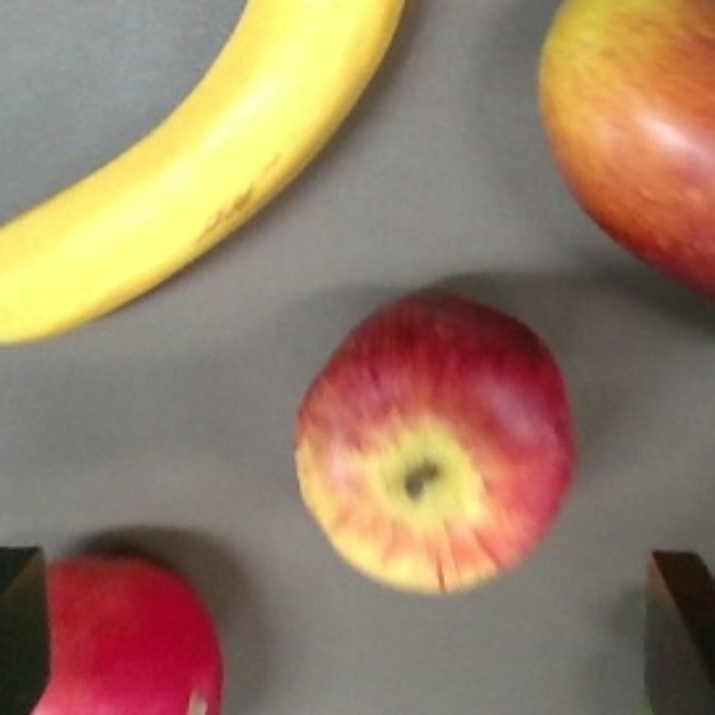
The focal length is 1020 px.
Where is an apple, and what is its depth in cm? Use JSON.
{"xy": [435, 442], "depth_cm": 23.8}
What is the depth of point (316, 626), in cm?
32.3
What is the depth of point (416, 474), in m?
0.240
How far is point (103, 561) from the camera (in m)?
0.304
